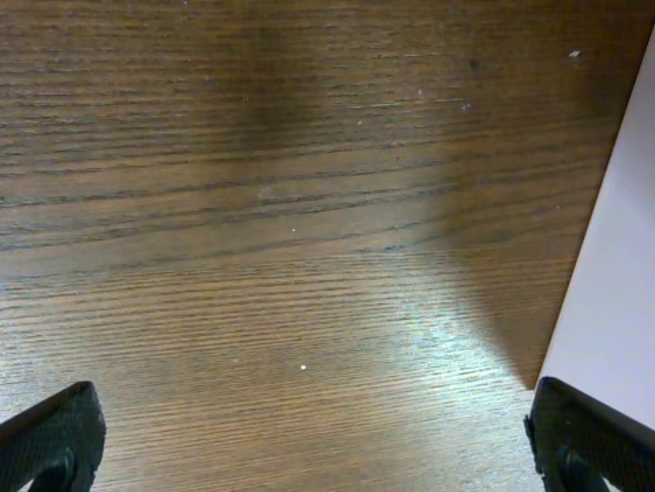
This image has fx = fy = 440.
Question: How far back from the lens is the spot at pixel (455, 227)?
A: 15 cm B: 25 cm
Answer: A: 15 cm

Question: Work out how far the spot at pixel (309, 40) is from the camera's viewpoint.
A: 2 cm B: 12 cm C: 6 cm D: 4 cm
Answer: B: 12 cm

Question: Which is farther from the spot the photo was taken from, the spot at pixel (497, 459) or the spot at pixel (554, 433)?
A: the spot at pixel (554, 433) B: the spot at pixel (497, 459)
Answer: B: the spot at pixel (497, 459)

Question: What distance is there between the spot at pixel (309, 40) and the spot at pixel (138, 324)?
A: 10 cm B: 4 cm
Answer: A: 10 cm

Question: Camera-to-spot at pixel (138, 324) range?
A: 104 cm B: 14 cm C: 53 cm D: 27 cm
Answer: B: 14 cm

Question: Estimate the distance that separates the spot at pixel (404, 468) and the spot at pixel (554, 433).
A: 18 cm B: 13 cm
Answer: B: 13 cm

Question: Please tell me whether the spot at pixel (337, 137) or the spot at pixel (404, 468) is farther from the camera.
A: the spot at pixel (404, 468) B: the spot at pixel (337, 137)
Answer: A: the spot at pixel (404, 468)

